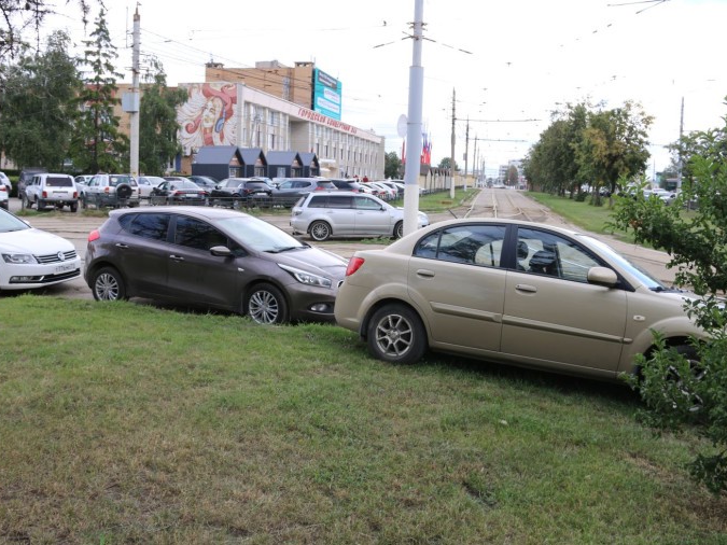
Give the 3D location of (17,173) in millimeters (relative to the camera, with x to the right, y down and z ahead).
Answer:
(-31090, -8863, 62575)

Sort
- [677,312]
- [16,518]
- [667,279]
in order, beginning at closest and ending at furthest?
[16,518], [677,312], [667,279]

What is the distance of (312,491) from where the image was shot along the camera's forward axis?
384cm

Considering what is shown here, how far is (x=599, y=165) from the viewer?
5744 centimetres

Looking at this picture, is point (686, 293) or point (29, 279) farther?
point (29, 279)

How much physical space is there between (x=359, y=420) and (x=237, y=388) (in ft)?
3.80

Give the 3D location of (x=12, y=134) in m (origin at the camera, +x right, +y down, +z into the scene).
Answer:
(-25.76, -10.16, 51.05)

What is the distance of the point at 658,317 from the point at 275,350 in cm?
348

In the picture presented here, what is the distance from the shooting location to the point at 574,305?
615 cm

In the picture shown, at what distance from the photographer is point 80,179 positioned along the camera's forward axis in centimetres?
4650

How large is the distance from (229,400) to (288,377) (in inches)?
32.8

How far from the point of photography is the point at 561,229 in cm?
669

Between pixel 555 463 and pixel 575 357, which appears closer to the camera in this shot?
pixel 555 463

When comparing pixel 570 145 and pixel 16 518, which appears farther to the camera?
pixel 570 145

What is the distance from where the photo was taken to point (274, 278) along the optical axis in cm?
890

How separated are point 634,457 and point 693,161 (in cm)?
197

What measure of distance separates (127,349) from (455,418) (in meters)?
3.30

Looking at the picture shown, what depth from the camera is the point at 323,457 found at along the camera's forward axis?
14.0 feet

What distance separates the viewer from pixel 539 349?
6.26 meters

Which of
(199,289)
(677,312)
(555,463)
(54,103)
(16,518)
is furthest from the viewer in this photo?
(54,103)

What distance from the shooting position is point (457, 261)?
6759mm

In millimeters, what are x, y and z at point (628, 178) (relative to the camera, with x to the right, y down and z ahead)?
(1596, -568, 4288)

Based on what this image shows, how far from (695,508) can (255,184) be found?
38.9 m
